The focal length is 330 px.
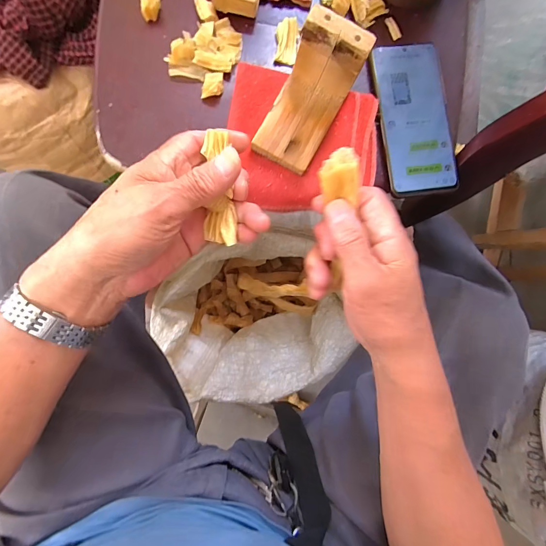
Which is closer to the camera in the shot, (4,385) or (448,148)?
(4,385)

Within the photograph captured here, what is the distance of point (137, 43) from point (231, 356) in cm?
43.3

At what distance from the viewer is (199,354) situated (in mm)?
560

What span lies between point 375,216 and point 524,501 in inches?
19.28

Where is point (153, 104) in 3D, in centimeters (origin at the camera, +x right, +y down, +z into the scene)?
(-12.3, -17.3, 34.1)

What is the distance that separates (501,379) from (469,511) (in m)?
0.14

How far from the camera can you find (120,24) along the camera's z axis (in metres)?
0.34

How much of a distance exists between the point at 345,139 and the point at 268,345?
369 mm

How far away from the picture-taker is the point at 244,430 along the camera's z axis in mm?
755

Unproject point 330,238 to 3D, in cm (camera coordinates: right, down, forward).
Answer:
(4.2, -2.5, 24.0)

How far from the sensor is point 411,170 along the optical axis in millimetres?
353

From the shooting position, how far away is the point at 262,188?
13.47 inches

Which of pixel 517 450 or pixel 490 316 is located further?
pixel 517 450

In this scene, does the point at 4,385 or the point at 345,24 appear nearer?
the point at 4,385

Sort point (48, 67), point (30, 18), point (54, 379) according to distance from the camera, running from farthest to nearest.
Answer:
point (48, 67), point (30, 18), point (54, 379)

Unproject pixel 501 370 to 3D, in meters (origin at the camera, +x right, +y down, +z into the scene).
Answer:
(0.225, 0.096, 0.329)

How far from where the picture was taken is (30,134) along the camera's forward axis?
0.53m

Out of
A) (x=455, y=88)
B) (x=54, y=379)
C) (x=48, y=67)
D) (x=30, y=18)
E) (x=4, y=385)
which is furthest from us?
(x=48, y=67)

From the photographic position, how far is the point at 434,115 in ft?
1.18

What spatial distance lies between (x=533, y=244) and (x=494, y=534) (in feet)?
1.65

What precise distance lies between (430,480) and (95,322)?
26.7 cm

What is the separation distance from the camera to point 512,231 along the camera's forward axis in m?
0.62

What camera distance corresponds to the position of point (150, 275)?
0.24 metres
